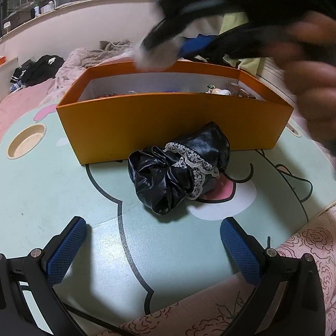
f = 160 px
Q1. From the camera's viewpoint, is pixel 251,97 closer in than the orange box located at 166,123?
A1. no

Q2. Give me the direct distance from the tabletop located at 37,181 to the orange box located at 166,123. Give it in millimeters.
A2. Somewhere around 147 mm.

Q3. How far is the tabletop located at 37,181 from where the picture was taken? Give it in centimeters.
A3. The camera is 12.8 cm from the tabletop located at 37,181.

